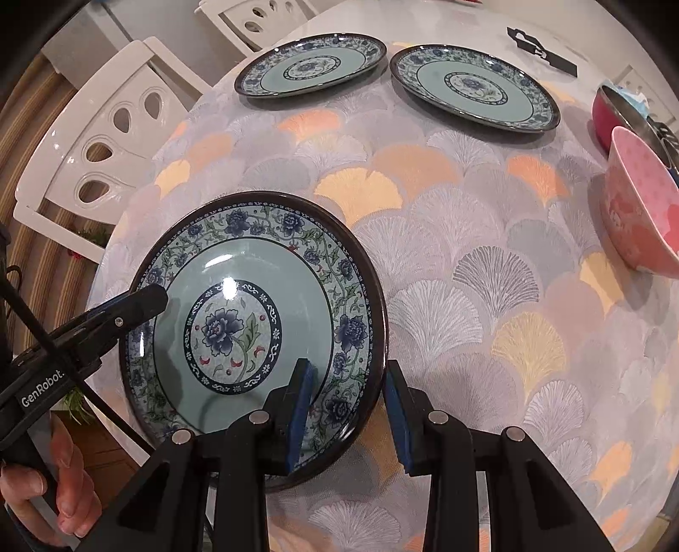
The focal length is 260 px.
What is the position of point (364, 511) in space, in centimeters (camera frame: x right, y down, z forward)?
(1.3, 11.8, 11.2)

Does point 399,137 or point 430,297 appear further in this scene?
point 399,137

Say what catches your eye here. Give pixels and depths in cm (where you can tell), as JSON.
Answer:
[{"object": "pink bowl", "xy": [641, 208]}, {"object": "blue-flowered plate", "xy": [238, 306], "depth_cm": 14.0}, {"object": "cloth-covered bench", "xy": [488, 263], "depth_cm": 13.3}, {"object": "red bowl", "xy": [615, 111]}]

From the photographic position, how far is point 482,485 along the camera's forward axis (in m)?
0.096

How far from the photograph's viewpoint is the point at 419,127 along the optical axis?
16.2 cm

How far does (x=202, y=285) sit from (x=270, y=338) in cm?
5.9

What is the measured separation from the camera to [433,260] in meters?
0.139

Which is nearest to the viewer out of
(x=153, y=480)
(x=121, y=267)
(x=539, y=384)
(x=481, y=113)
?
(x=153, y=480)

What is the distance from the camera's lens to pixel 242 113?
20.0 centimetres

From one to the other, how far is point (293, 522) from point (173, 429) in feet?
0.307

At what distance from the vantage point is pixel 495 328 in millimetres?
125

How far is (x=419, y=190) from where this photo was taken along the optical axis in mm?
150

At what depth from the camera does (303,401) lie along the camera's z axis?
0.092 metres

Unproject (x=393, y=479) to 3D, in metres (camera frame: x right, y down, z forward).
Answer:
(0.028, 0.095, 0.115)

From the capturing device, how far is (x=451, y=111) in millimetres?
152

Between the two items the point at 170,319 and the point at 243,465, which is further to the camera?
the point at 170,319

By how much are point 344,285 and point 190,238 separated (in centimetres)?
10.8

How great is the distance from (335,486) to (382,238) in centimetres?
14.3
